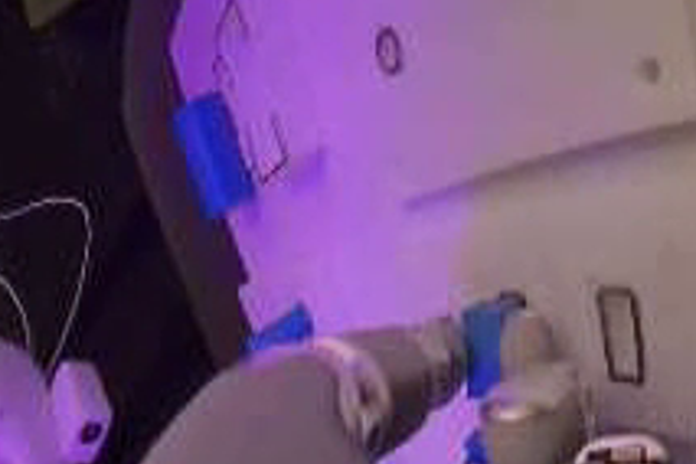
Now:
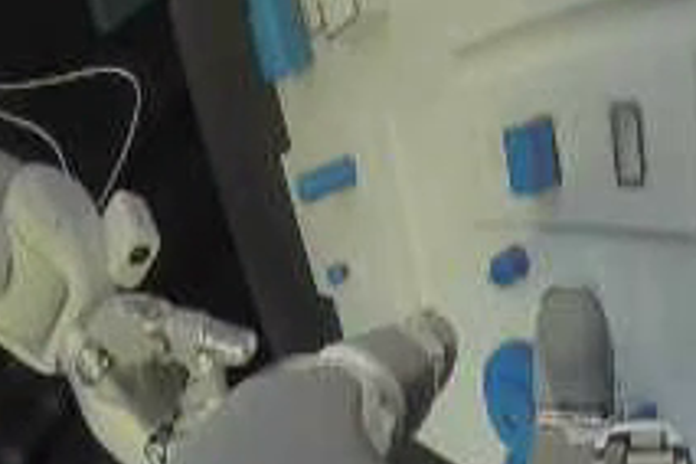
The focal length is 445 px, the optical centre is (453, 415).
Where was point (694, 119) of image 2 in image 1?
out of view
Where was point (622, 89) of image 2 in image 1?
[612, 266]
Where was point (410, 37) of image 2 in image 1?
[350, 181]
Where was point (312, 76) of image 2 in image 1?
[257, 214]
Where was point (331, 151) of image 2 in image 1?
[284, 300]
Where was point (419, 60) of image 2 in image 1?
[364, 208]
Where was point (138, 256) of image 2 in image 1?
[90, 433]
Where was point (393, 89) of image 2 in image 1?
[340, 238]
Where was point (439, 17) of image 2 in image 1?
[380, 162]
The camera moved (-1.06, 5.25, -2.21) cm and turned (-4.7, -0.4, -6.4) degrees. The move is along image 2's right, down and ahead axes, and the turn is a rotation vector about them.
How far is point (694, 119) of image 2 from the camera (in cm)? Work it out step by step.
In image 1: out of view, so can't triangulate
Depth by eye ≈ 11.5 cm
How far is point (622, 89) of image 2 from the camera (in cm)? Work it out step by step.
In image 1: (612, 266)
Lens distortion: too large to triangulate
Depth by eye ≈ 12.8 cm
